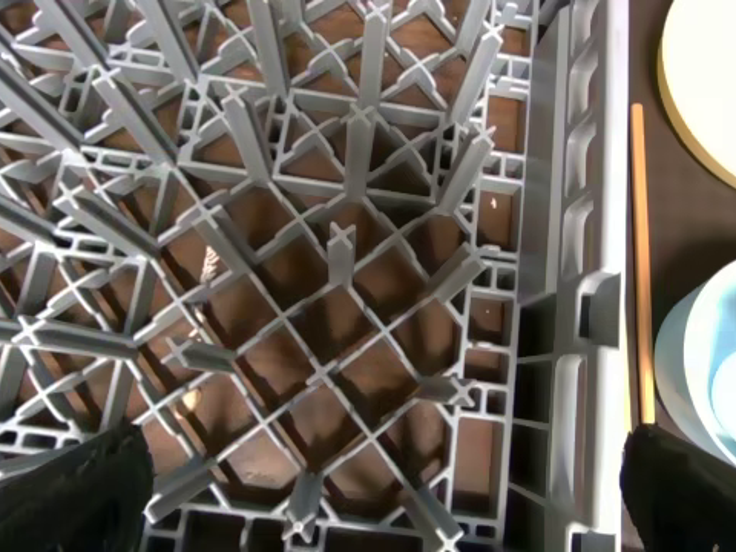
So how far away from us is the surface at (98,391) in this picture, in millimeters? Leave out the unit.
268

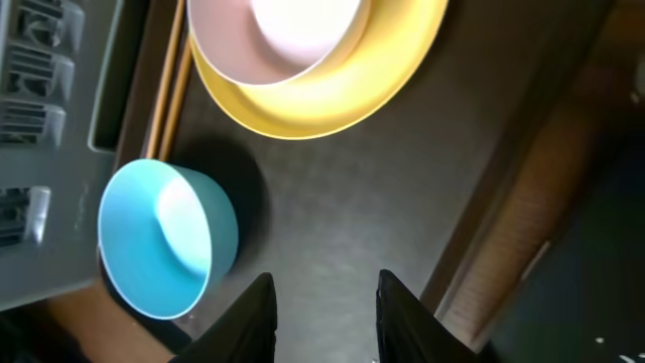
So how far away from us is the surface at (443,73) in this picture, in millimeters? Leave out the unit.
194

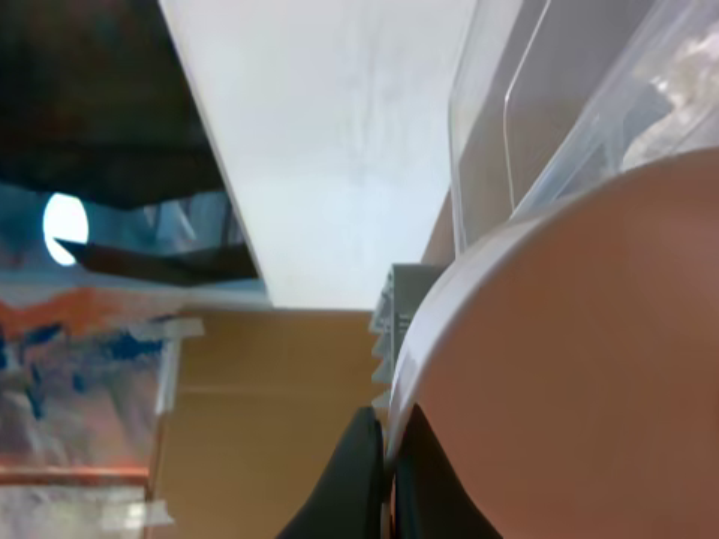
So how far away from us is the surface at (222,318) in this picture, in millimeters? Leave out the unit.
1294

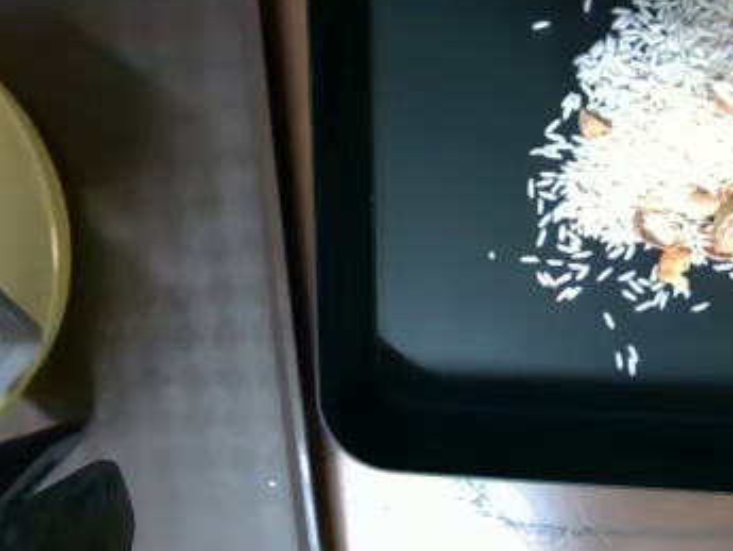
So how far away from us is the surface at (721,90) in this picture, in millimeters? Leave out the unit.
218

